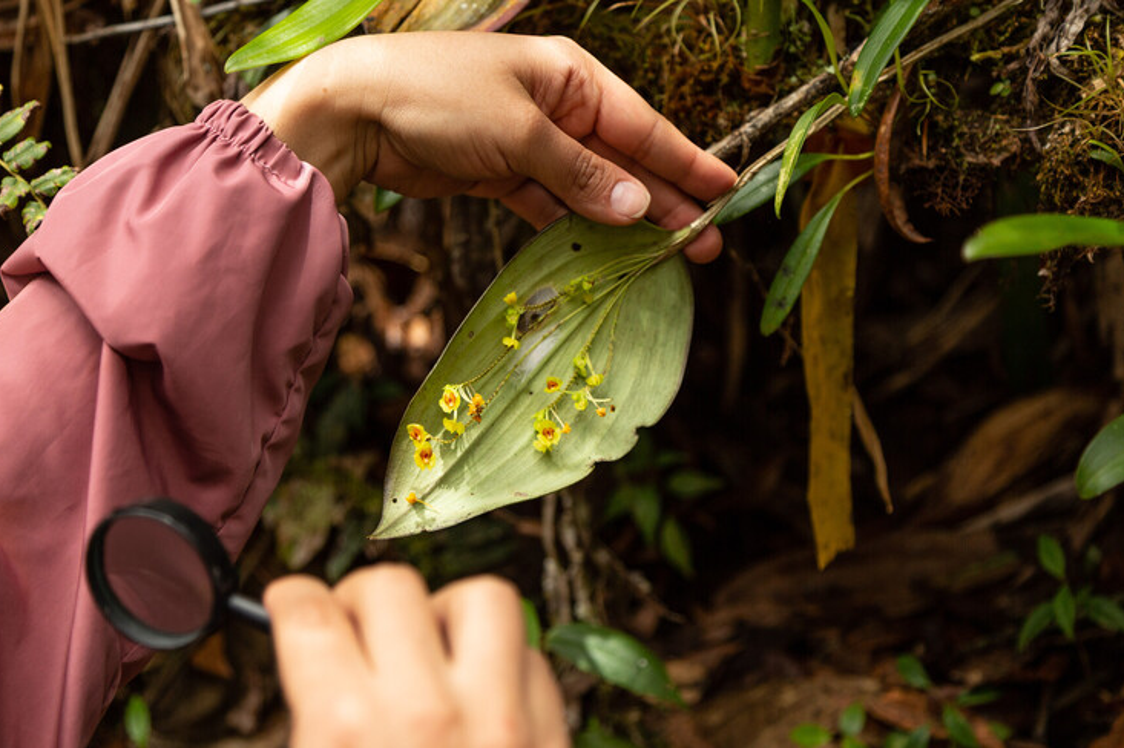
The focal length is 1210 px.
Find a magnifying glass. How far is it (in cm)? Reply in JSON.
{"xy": [164, 577], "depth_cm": 33.0}
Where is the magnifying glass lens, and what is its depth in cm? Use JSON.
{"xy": [157, 575], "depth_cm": 33.1}
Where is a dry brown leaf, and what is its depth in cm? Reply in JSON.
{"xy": [830, 362], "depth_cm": 50.5}
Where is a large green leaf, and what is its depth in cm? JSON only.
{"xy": [514, 387], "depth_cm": 46.5}
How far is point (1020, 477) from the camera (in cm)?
70.5
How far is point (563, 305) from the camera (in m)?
0.470
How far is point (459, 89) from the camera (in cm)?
44.7
